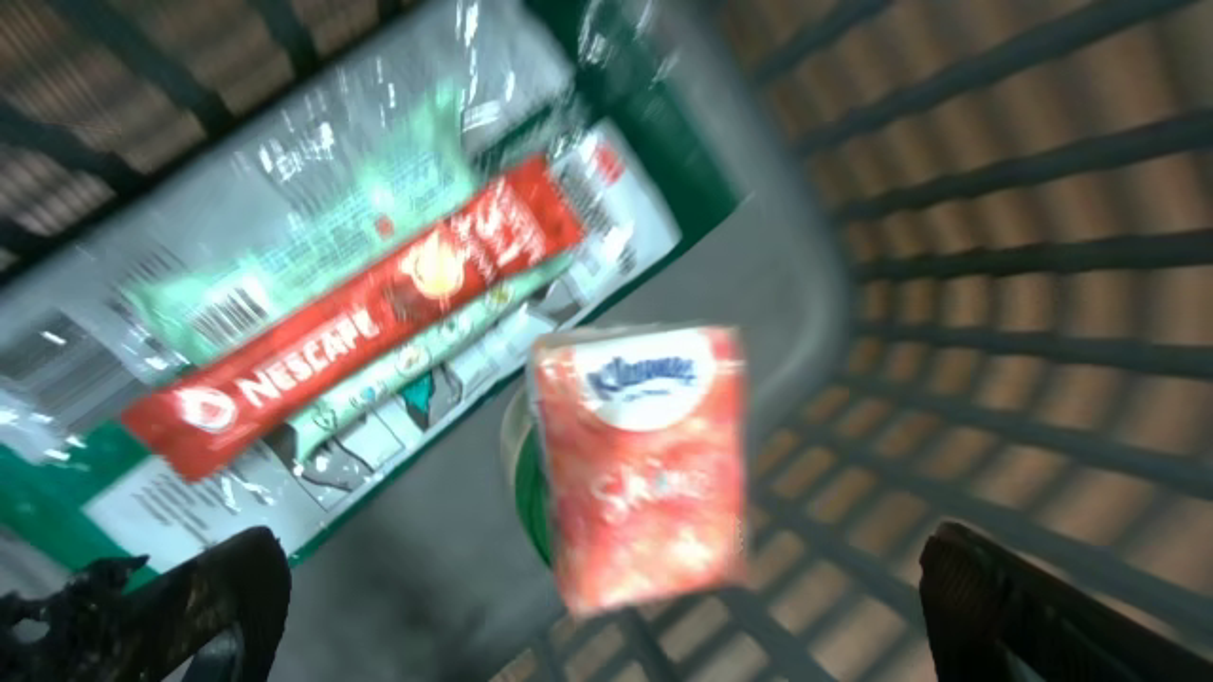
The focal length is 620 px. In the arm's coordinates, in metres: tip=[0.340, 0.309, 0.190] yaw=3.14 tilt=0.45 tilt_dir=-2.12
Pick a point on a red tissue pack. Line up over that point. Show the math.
Red tissue pack: pixel (641, 465)
Where the gripper would land: (543, 456)
Gap right in the picture ≈ 0.025 m
Gap up in the picture ≈ -0.003 m
Picture right, in the arm's axes = (cos(yaw), sin(yaw)) = (cos(3.14), sin(3.14)) = (-1.000, 0.002)
Picture up, in the arm's axes = (-sin(yaw), cos(yaw)) = (-0.002, -1.000)
Move = gap right × picture right + gap up × picture up = 0.025 × (-1.000, 0.002) + (-0.003) × (-0.002, -1.000) = (-0.025, 0.003) m
Target = tip + move = (0.340, 0.309) + (-0.025, 0.003) = (0.315, 0.312) m
Distance to move = √((-0.025)² + 0.003²) = 0.025 m
Lined up to begin with (within 0.02 m)? 0.025 ≥ 0.02, so no
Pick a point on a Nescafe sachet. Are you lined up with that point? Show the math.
Nescafe sachet: pixel (361, 341)
Where the gripper would land: (543, 456)
Gap right in the picture ≈ -0.051 m
Gap up in the picture ≈ 0.026 m
Picture right, in the arm's axes = (cos(yaw), sin(yaw)) = (cos(3.14), sin(3.14)) = (-1.000, 0.002)
Picture up, in the arm's axes = (-sin(yaw), cos(yaw)) = (-0.002, -1.000)
Move = gap right × picture right + gap up × picture up = -0.051 × (-1.000, 0.002) + 0.026 × (-0.002, -1.000) = (0.051, -0.026) m
Target = tip + move = (0.340, 0.309) + (0.051, -0.026) = (0.391, 0.283) m
Distance to move = √(0.051² + (-0.026)²) = 0.057 m
Lined up (within 0.02 m)? 0.057 ≥ 0.02, so no
